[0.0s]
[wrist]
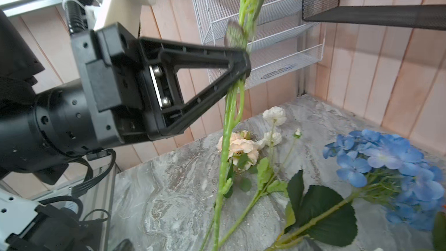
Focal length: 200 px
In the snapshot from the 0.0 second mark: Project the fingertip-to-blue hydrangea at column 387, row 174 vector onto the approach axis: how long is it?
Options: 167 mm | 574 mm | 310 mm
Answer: 167 mm
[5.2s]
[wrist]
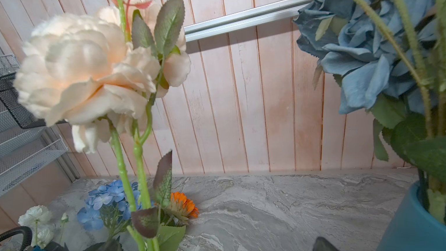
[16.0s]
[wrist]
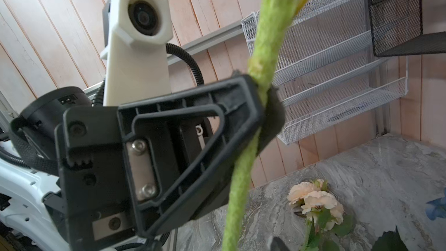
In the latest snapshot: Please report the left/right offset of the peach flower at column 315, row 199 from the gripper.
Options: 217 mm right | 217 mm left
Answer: 217 mm right
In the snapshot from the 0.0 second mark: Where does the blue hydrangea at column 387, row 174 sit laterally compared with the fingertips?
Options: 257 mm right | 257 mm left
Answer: 257 mm right
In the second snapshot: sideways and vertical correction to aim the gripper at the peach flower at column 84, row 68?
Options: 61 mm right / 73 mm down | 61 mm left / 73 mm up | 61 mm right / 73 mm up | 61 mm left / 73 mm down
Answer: 61 mm left / 73 mm up
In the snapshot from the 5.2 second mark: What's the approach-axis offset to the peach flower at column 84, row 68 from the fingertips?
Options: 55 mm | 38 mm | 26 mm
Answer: 38 mm
